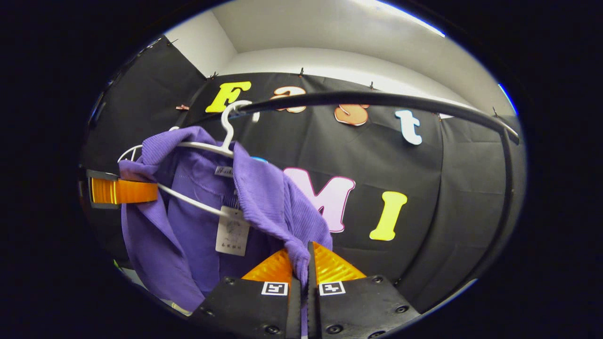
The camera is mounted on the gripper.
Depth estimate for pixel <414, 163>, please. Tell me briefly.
26.8 in, roughly.

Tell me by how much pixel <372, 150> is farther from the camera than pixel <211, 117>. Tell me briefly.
Something like 18.5 in.

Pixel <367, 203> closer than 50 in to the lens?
Yes

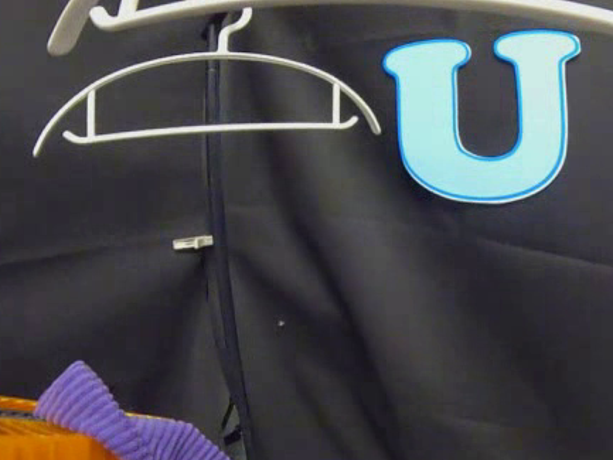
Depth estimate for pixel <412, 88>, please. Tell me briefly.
25.4 in, roughly.

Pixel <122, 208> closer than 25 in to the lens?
No

